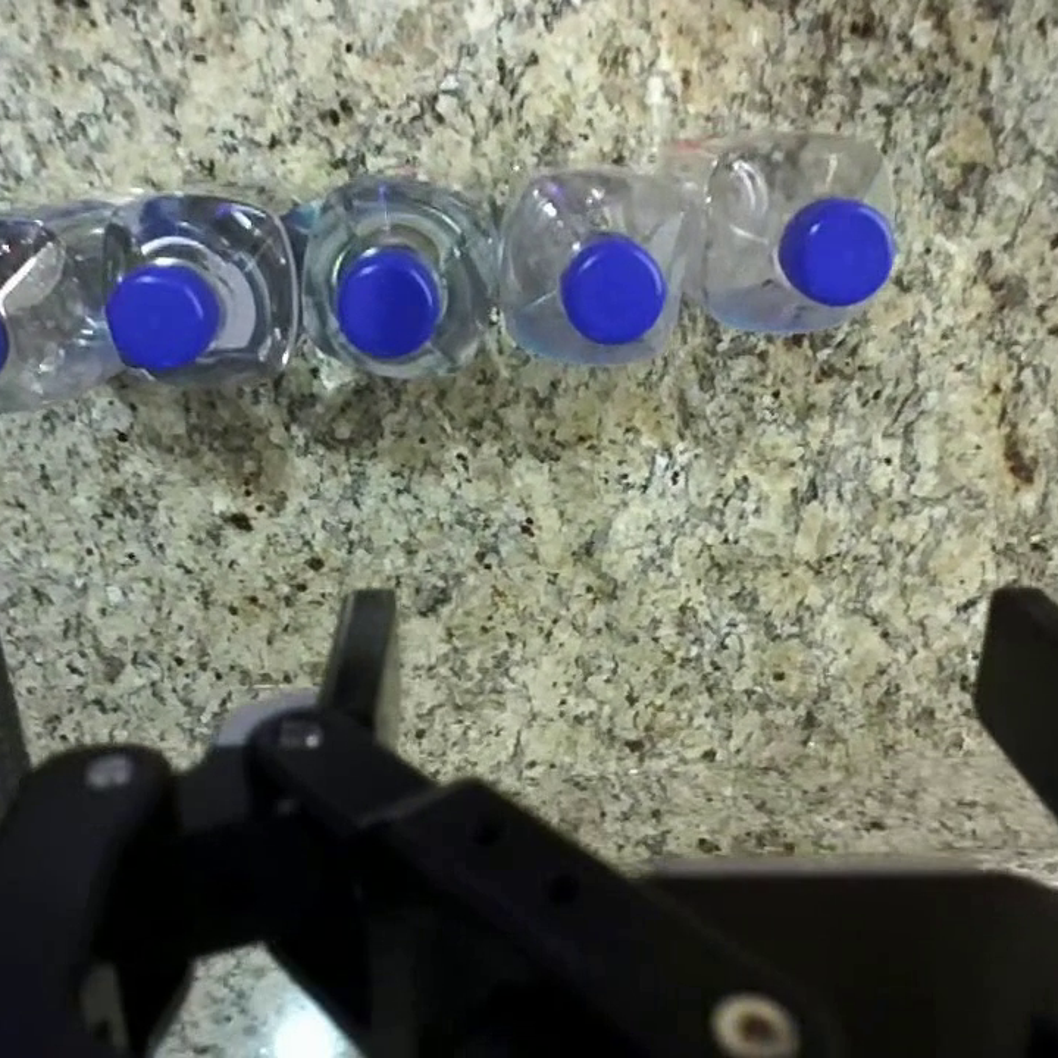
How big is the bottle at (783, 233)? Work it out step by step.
Physical size ≈ 6.9 cm
Endpoints: (773, 133), (794, 330)
Apparent size = √((794 - 773)² + (330 - 133)²) = 198 px
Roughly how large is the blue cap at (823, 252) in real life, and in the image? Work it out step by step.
Physical size ≈ 3.2 cm
Endpoints: (778, 252), (894, 252)
Apparent size = 894 - 778 = 116 px
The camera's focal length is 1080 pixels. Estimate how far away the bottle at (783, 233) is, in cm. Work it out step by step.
Depth = focal length × physical size / apparent size = 1080 × 6.9 / 198 = 37.6 cm
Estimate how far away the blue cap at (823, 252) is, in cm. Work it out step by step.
Depth = focal length × physical size / apparent size = 1080 × 3.2 / 116 = 29.8 cm
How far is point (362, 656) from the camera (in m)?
0.135
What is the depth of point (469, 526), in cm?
52.9
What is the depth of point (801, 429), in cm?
51.4
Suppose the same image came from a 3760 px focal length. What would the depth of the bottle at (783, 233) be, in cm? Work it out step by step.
Depth = focal length × physical size / apparent size = 3760 × 6.9 / 198 = 131.0 cm
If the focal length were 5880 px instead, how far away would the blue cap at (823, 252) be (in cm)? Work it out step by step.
Depth = focal length × physical size / apparent size = 5880 × 3.2 / 116 = 162.2 cm
